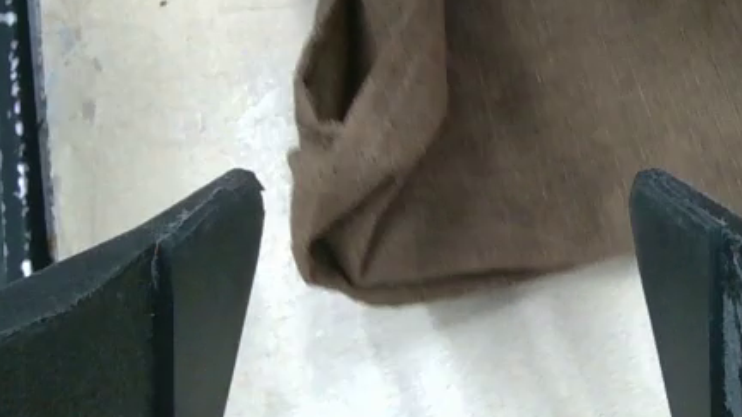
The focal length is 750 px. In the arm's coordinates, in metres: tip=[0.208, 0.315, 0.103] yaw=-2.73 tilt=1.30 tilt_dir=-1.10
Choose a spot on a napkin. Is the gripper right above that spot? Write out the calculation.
Napkin: pixel (674, 79)
Spot straight below the gripper: (512, 265)
Gap right in the picture ≈ 0.055 m
Gap up in the picture ≈ 0.058 m
Picture right, in the arm's axes = (cos(yaw), sin(yaw)) = (cos(-2.73), sin(-2.73)) = (-0.916, -0.400)
Picture up, in the arm's axes = (-sin(yaw), cos(yaw)) = (0.400, -0.916)
Move = gap right × picture right + gap up × picture up = 0.055 × (-0.916, -0.400) + 0.058 × (0.400, -0.916) = (-0.027, -0.075) m
Target = tip + move = (0.208, 0.315) + (-0.027, -0.075) = (0.181, 0.240) m
Length of the move = √((-0.027)² + (-0.075)²) = 0.080 m
Lined up (within 0.02 m)? 0.080 ≥ 0.02, so no
